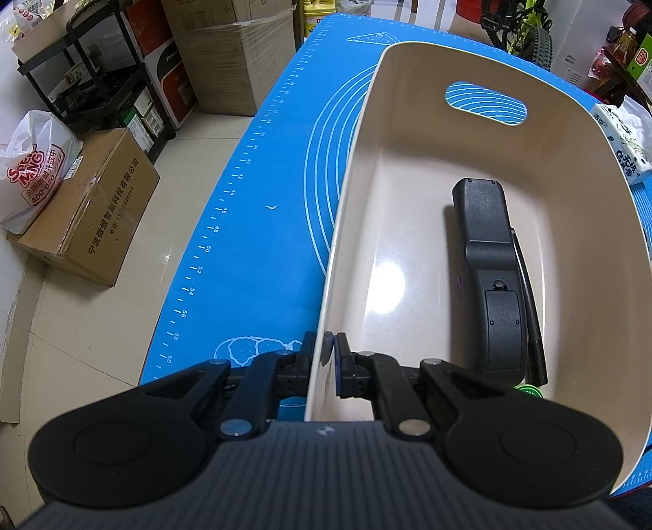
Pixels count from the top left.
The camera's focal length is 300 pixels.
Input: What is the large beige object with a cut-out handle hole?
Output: A plastic bin
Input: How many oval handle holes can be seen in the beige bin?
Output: One handle hole can be seen.
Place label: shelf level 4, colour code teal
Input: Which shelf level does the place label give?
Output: Level 4
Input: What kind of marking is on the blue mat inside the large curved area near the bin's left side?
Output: White concentric curved lines
Input: distance camera the blue mat seen at column 253, row 195
Output: 27 cm
